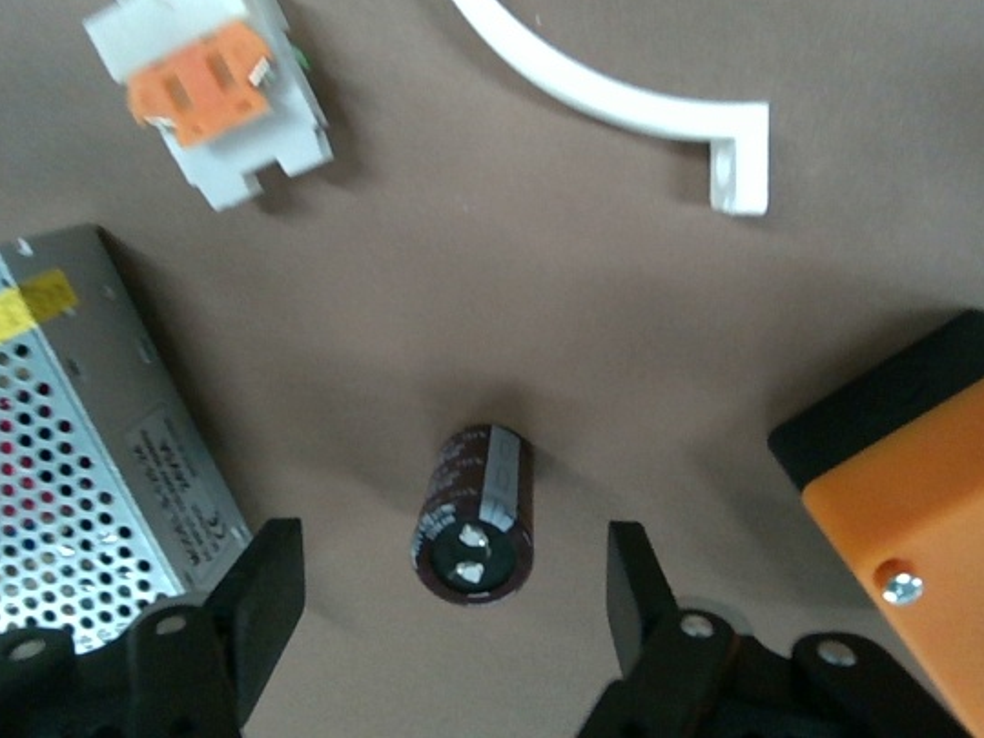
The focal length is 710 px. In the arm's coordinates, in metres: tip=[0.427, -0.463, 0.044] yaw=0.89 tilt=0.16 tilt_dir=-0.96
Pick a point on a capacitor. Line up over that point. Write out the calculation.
Capacitor: pixel (474, 533)
Going straight down, the gripper lands at: (453, 572)
Error right in the image ≈ 0.005 m
Error up in the image ≈ 0.010 m
Image right, in the arm's axes = (cos(yaw), sin(yaw)) = (cos(0.89), sin(0.89)) = (0.629, 0.777)
Image up, in the arm's axes = (-sin(yaw), cos(yaw)) = (-0.777, 0.629)
Move = error right × image right + error up × image up = 0.005 × (0.629, 0.777) + 0.010 × (-0.777, 0.629) = (-0.005, 0.010) m
Target = tip + move = (0.427, -0.463) + (-0.005, 0.010) = (0.422, -0.453) m
Length of the move = √((-0.005)² + 0.010²) = 0.011 m
Lined up before moving (within 0.02 m)? 0.011 < 0.02, so yes
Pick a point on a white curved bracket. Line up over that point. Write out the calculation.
White curved bracket: pixel (733, 128)
Going straight down, the gripper lands at: (453, 572)
Error right in the image ≈ 0.065 m
Error up in the image ≈ 0.100 m
Image right, in the arm's axes = (cos(yaw), sin(yaw)) = (cos(0.89), sin(0.89)) = (0.629, 0.777)
Image up, in the arm's axes = (-sin(yaw), cos(yaw)) = (-0.777, 0.629)
Move = error right × image right + error up × image up = 0.065 × (0.629, 0.777) + 0.100 × (-0.777, 0.629) = (-0.037, 0.113) m
Target = tip + move = (0.427, -0.463) + (-0.037, 0.113) = (0.390, -0.350) m
Length of the move = √((-0.037)² + 0.113²) = 0.119 m
Lined up before moving (within 0.02 m)? 0.119 ≥ 0.02, so no
